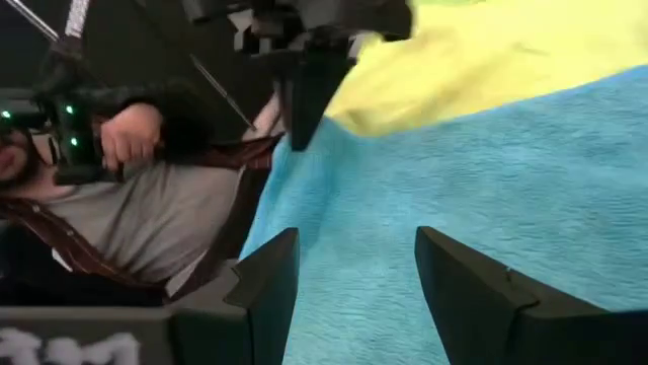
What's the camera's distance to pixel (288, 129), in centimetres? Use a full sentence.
In this image, the depth of pixel (288, 129) is roughly 25.7 cm.

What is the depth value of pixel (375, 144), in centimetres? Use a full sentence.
In camera coordinates, pixel (375, 144) has a depth of 27.3 cm.

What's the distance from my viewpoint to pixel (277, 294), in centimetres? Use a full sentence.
Pixel (277, 294) sits 7.7 cm from the camera.

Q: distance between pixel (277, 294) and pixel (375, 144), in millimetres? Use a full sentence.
The 3D distance between pixel (277, 294) and pixel (375, 144) comes to 212 mm.

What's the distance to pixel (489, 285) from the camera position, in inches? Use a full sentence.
Seen from the camera, pixel (489, 285) lies at a depth of 2.6 in.

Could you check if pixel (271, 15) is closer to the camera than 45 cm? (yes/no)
Yes

